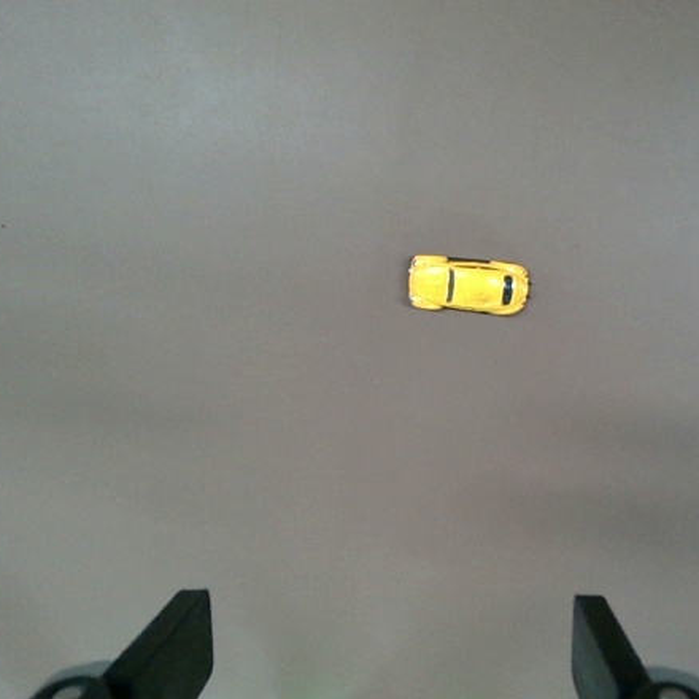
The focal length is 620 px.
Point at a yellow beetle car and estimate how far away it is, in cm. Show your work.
Pixel: (491, 286)
Opposite edges: (408, 280), (528, 288)
Size in the image = sqrt((528 - 408)^2 + (288 - 280)^2) = 120 px
Actual size: about 10.5 cm
Distance = focal length * actual size / size in the image = 620 * 10.5 / 120 = 54.2 cm
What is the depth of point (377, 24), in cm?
51.2
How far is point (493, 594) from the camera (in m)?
0.63
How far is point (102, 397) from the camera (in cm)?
59.6
